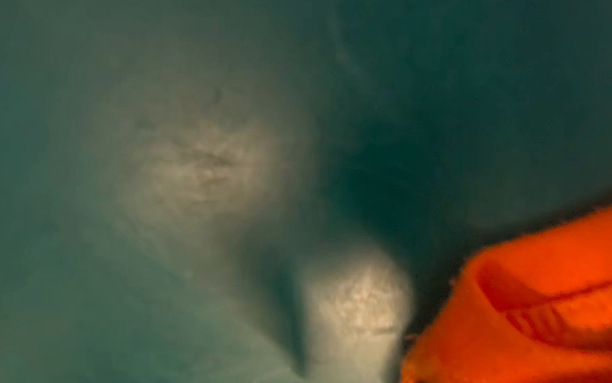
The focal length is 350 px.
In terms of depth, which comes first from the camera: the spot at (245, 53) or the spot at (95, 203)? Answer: spot at (245, 53)
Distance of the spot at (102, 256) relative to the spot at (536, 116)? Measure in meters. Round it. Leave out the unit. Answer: 0.11
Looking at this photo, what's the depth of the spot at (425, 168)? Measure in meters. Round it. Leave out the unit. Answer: 0.08
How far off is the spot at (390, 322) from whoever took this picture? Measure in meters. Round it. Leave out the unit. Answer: 0.10
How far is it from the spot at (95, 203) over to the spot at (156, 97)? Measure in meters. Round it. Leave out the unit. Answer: 0.03
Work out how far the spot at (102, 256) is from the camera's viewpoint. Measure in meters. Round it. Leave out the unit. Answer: 0.10
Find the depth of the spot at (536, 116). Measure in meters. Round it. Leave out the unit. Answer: 0.07
